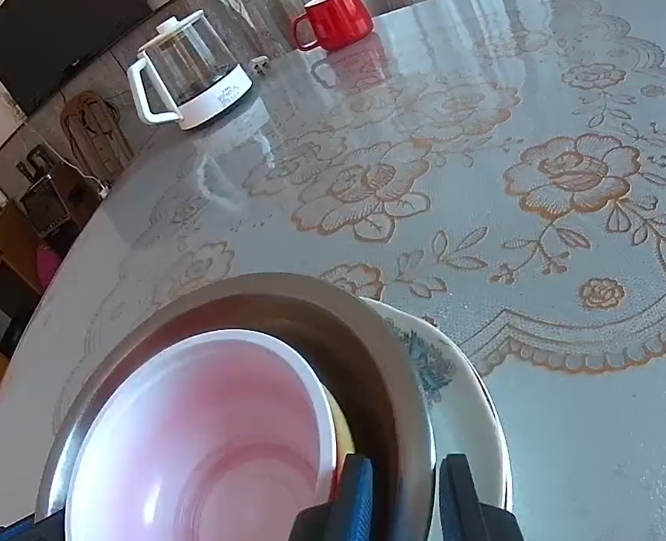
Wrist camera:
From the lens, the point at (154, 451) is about 18 cm away.
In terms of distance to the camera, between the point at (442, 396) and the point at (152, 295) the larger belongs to the point at (152, 295).
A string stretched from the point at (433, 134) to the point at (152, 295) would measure 28 cm.
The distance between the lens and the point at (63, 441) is 19 cm.
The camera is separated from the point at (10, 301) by 274 cm.
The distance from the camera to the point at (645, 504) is 13 cm.
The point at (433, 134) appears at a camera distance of 37 cm.
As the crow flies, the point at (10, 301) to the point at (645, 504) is 351 cm.
